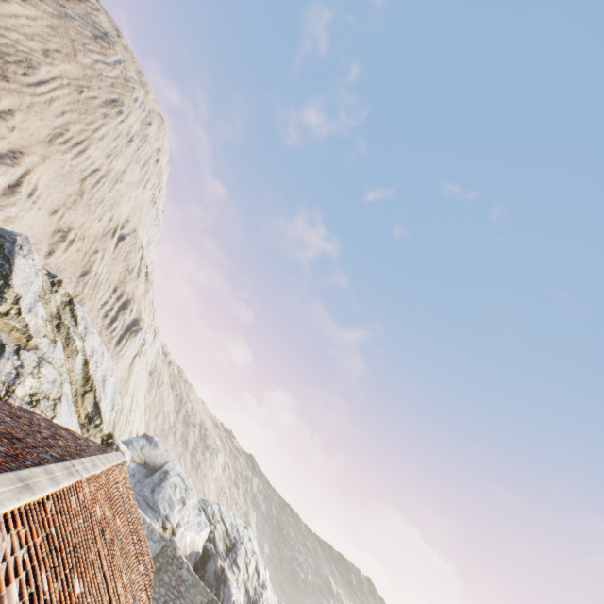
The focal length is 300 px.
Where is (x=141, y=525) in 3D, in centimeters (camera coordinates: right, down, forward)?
(-630, 874, 1182)

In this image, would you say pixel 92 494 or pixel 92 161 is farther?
pixel 92 161

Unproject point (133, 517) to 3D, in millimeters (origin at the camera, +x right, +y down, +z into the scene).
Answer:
(-5996, 7676, 10750)

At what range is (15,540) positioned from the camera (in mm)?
3311

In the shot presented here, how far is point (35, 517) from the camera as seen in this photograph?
394 cm

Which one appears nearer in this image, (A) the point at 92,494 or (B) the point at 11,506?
(B) the point at 11,506

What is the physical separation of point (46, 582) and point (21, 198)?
120ft

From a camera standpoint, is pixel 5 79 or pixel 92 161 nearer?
pixel 5 79

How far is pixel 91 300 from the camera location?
123 feet

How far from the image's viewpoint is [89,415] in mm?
17078

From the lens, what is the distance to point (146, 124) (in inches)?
2418

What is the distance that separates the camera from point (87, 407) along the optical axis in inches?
675

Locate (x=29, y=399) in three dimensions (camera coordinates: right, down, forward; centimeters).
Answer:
(-1125, 404, 1248)

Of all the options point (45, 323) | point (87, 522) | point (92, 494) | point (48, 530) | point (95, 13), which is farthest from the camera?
point (95, 13)

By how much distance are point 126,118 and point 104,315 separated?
36372 millimetres

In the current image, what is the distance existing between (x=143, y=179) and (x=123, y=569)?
221 feet

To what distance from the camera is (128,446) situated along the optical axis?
2205cm

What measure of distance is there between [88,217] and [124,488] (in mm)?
41477

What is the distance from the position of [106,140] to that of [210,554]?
179ft

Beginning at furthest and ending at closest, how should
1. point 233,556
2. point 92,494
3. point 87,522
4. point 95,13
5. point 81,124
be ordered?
point 95,13
point 81,124
point 233,556
point 92,494
point 87,522

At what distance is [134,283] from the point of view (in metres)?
50.2

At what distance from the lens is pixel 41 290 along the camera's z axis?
15547 mm

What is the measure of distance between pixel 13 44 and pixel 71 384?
131 feet
